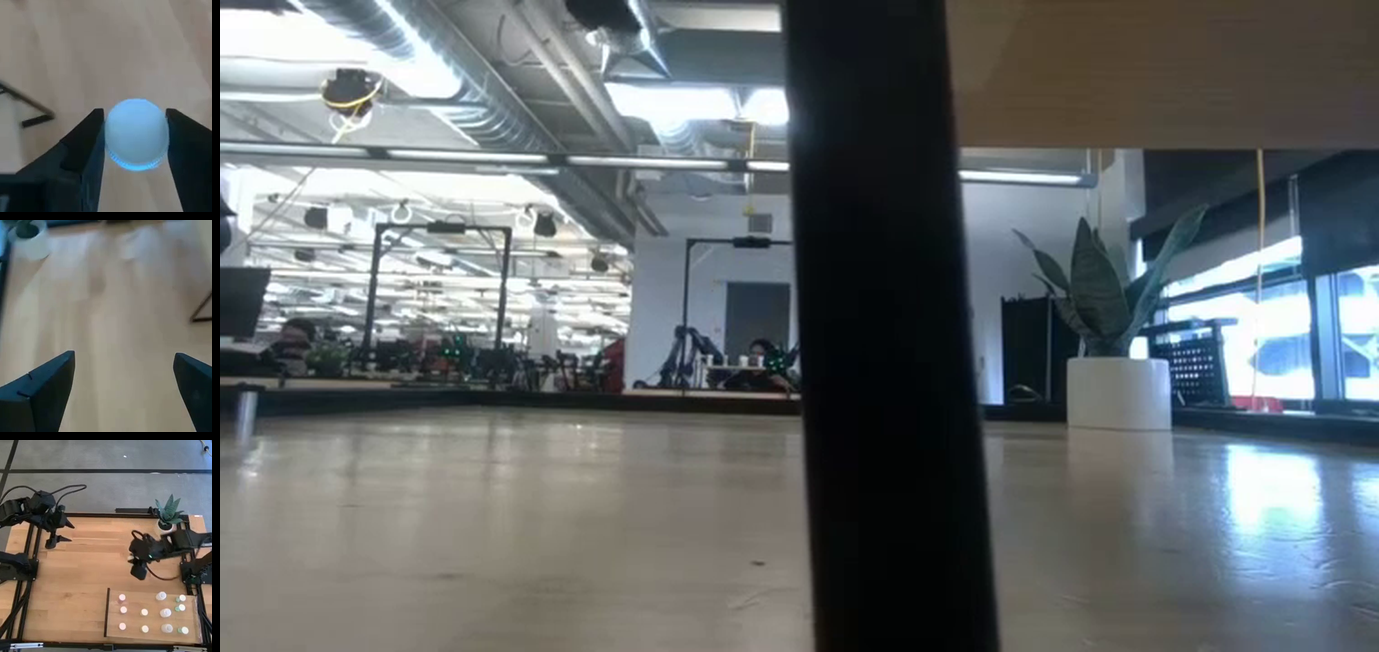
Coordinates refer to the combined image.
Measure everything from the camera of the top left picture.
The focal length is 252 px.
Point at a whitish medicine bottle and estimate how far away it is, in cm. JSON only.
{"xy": [135, 131], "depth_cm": 9.6}
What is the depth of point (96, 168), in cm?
8.3
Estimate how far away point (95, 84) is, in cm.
40.9
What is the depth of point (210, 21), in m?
0.421
